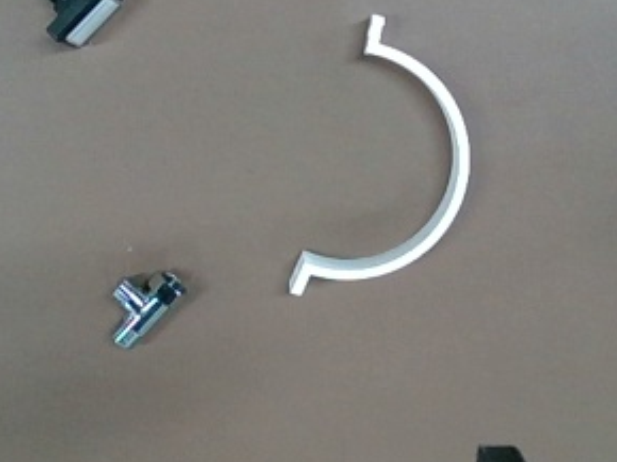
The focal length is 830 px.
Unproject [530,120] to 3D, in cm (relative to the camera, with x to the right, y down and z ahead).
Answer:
(15.1, -7.6, 55.9)

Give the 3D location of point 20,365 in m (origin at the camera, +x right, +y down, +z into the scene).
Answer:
(-0.202, 0.093, 0.583)

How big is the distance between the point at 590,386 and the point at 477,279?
0.11 metres

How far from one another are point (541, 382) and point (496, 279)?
81 mm

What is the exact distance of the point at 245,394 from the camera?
59.2 centimetres

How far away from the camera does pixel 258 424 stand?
597 mm

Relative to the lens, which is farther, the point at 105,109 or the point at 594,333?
the point at 594,333

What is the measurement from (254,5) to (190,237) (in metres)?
0.16

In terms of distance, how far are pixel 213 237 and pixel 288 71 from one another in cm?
12.4

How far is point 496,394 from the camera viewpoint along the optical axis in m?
0.60

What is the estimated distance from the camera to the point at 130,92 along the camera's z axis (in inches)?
21.61

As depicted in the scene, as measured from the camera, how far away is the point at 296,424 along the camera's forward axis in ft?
1.96

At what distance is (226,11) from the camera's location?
0.54 m

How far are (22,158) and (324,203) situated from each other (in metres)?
0.21

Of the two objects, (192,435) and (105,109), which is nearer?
(105,109)

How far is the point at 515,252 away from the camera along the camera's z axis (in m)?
0.58

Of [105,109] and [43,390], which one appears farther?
[43,390]

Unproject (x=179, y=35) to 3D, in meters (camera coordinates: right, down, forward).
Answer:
(-0.086, -0.132, 0.542)

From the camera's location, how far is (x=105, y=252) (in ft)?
1.87

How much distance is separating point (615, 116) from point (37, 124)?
15.50 inches

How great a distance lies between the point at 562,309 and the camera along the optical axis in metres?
0.59
